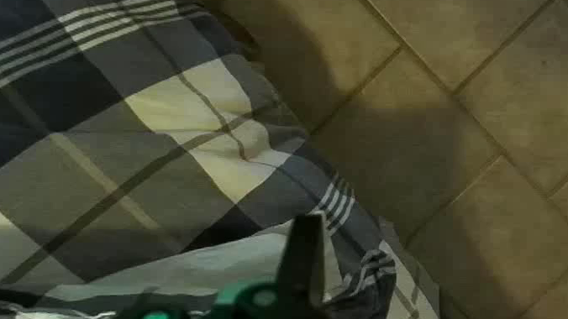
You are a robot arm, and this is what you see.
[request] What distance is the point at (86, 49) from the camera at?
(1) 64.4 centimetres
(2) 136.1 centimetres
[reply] 1
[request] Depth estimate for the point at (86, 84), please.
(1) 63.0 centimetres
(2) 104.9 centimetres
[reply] 1
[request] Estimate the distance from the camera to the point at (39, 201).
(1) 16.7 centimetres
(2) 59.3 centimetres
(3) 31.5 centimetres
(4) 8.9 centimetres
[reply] 2
